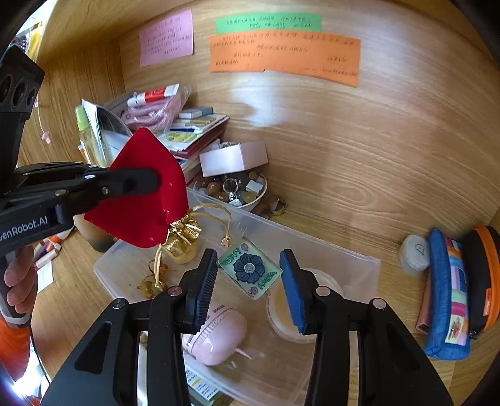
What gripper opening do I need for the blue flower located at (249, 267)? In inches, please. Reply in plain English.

A grasp on the blue flower located at (249, 267) requires a jaw opening of about 0.8 in.

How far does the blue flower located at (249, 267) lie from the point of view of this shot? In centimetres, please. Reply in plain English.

Measured from the camera, the blue flower located at (249, 267) is 11.3 cm away.

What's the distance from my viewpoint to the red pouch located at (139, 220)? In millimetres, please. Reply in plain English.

Measured from the camera, the red pouch located at (139, 220) is 127 mm away.

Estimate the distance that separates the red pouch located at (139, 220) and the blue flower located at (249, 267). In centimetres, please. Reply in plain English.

The Euclidean distance from the red pouch located at (139, 220) to the blue flower located at (249, 267) measures 8.6 cm.

